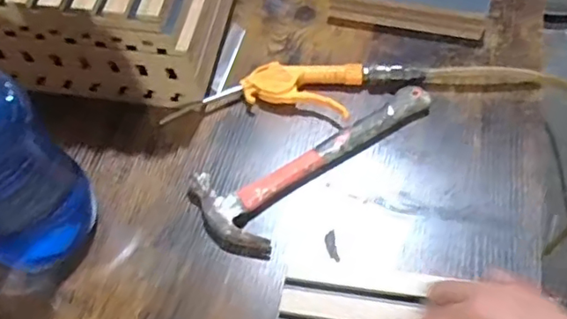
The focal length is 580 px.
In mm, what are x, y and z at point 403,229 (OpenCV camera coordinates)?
(117, 68, 566)

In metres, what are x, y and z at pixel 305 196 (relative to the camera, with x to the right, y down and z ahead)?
(0.023, 0.037, 0.590)

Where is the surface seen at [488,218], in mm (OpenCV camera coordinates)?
(201, 58, 569)

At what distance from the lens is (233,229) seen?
554 millimetres

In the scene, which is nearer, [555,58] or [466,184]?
[466,184]

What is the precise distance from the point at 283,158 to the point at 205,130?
0.301 feet

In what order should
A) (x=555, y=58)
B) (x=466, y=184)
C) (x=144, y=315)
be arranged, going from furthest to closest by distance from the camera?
1. (x=555, y=58)
2. (x=466, y=184)
3. (x=144, y=315)

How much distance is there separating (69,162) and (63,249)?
0.080 m

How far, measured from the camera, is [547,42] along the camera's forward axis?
177.2 cm

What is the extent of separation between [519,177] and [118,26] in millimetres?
425

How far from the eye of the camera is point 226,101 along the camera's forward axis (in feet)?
2.141

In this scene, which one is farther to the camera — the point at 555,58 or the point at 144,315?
the point at 555,58

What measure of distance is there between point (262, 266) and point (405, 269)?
0.439 feet

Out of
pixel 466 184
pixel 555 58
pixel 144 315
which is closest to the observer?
pixel 144 315

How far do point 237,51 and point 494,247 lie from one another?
0.360 metres

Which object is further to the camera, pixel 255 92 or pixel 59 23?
pixel 255 92

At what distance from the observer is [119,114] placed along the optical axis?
73.5 centimetres

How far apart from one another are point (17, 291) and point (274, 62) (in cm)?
35.0

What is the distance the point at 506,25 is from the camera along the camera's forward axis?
2.274ft

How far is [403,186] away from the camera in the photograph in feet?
1.924

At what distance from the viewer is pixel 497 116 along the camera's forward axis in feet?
2.074

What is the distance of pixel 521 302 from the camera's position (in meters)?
0.425

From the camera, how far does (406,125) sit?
617 mm
